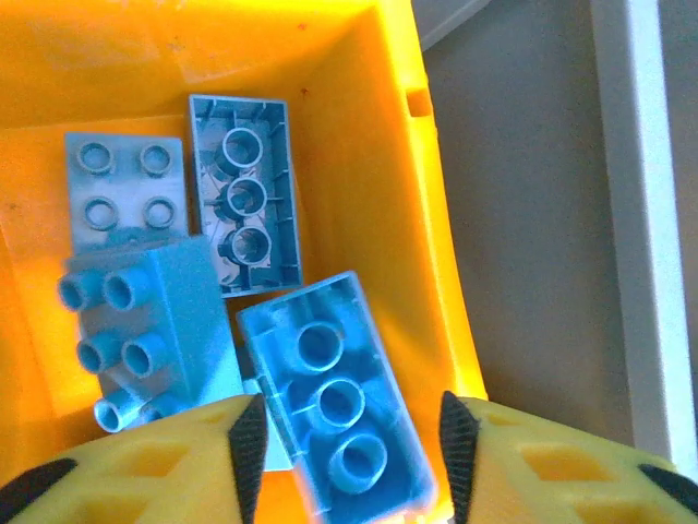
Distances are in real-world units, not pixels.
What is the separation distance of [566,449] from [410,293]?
0.052m

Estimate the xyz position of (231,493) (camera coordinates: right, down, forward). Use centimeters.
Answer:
(-2.0, 4.0, 7.2)

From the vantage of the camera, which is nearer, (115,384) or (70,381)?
(115,384)

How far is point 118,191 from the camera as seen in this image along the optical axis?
4.85 inches

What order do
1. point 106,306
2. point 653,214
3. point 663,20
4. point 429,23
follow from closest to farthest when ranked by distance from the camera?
point 653,214
point 106,306
point 429,23
point 663,20

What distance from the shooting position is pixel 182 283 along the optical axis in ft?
0.333

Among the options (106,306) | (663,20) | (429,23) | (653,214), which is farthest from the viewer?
(663,20)

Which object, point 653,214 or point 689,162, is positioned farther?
point 689,162

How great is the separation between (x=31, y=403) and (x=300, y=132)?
0.119 metres

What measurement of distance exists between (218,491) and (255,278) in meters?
0.084

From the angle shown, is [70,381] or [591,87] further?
[70,381]

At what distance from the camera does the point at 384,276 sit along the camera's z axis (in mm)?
123

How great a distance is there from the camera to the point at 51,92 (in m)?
0.108

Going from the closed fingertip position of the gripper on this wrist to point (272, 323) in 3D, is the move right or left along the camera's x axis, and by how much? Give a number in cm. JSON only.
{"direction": "left", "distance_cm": 2.3}

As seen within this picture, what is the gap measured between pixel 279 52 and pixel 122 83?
0.043 meters

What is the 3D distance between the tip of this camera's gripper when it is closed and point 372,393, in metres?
0.029

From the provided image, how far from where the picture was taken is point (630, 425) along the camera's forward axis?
88 mm

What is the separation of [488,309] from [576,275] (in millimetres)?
32

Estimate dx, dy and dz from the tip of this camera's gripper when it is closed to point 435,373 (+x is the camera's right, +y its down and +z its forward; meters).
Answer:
(0.022, -0.005, 0.018)

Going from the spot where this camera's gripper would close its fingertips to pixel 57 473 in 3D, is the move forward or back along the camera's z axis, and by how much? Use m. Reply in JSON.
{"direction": "back", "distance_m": 0.034}

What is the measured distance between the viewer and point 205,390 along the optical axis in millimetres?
105

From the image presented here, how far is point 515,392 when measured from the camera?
11.8 cm

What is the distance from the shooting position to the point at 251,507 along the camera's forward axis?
0.084 metres

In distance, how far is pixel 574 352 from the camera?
99 millimetres

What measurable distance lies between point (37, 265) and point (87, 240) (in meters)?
0.026

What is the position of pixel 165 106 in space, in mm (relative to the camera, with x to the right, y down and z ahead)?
(-59, -50, 136)

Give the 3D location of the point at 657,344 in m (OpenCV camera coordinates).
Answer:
(0.061, 0.016, 0.083)
